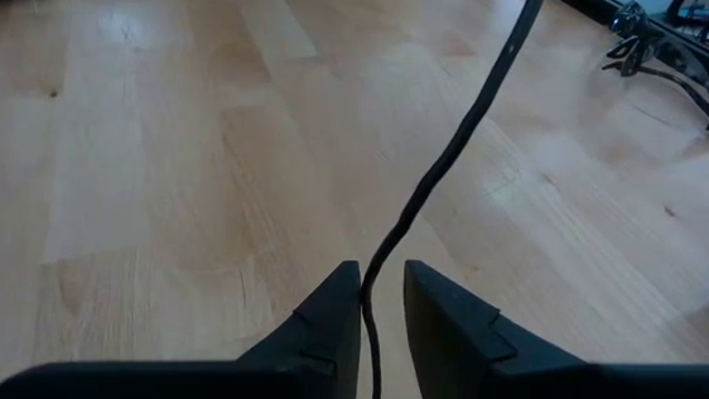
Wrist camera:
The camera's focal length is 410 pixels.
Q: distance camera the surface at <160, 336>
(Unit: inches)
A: About 6.0 in.
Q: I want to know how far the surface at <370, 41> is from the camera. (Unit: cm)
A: About 33.6 cm.
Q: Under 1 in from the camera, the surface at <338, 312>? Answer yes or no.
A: No.
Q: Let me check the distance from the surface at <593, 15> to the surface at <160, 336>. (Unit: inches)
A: About 18.7 in.
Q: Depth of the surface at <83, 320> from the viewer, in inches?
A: About 6.0 in.
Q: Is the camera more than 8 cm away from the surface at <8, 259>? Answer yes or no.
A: Yes.
